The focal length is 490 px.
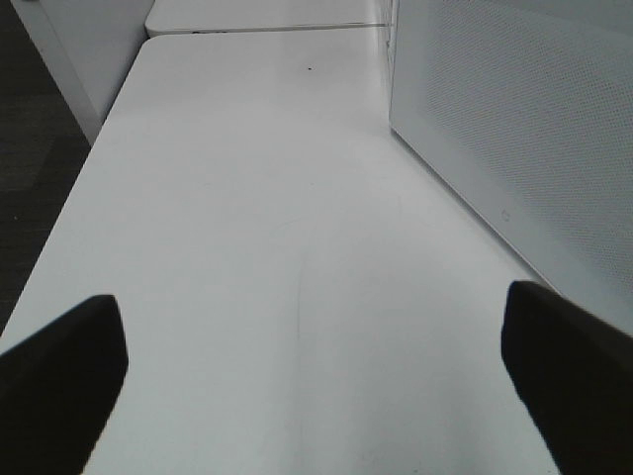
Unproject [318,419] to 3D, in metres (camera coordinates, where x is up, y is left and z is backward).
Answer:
(-0.145, -0.003, -0.349)

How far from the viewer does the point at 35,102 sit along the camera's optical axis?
175.5cm

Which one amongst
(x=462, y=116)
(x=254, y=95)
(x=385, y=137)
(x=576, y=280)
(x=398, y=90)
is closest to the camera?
(x=576, y=280)

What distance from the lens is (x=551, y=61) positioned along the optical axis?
307 mm

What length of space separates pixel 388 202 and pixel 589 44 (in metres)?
0.232

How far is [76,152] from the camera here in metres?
1.556

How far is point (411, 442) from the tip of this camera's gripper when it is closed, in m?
0.256

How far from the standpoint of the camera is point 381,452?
332 millimetres

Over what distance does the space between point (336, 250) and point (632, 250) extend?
0.738 feet

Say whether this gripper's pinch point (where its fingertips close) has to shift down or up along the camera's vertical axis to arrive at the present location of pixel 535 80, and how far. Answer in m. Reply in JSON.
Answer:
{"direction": "up", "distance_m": 0.121}

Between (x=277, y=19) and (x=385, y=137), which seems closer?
(x=385, y=137)

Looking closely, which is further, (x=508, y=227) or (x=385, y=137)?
(x=385, y=137)

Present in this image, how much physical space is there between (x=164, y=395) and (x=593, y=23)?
14.62 inches

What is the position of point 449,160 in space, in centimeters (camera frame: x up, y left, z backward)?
(5.2, -12.7, -46.0)

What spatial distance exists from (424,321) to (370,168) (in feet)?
0.592

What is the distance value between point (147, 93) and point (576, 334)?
0.624m

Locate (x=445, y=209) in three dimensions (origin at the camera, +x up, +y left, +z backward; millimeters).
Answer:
(6, -125, -467)

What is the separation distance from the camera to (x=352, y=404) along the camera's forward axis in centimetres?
35.5

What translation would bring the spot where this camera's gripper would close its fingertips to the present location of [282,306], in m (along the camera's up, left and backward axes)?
(-0.044, 0.027, -0.290)

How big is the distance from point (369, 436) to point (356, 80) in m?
0.423

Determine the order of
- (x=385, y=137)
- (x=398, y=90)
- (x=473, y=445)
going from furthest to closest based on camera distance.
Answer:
(x=385, y=137) → (x=398, y=90) → (x=473, y=445)

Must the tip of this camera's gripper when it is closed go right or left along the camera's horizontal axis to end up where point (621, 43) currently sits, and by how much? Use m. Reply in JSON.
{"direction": "right", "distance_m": 0.162}

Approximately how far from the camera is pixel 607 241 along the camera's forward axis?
0.322m

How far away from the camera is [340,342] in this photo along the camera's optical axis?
38.6 cm

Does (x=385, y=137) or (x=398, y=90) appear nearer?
(x=398, y=90)

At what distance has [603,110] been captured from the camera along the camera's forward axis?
28.7 centimetres

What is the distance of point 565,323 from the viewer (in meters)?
0.097
